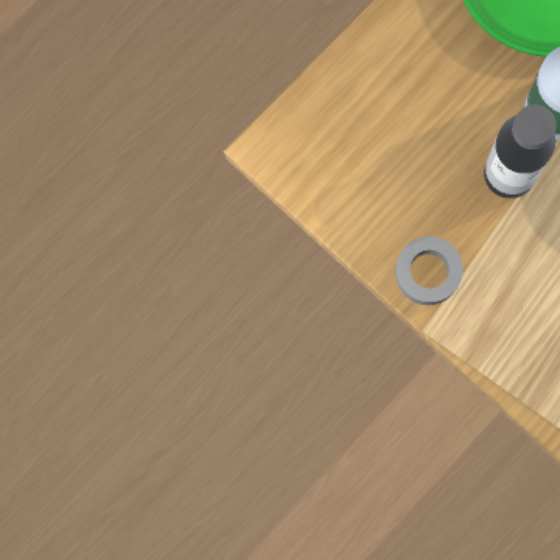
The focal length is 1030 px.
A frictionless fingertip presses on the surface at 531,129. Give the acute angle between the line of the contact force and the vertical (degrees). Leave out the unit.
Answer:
0
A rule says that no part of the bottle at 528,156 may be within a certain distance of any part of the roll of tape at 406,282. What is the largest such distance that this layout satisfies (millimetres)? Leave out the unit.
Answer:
61
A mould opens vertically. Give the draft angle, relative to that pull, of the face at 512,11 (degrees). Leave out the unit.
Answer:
90
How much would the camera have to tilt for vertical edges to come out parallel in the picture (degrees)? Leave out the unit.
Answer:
79
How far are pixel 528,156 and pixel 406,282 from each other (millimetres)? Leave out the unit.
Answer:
148
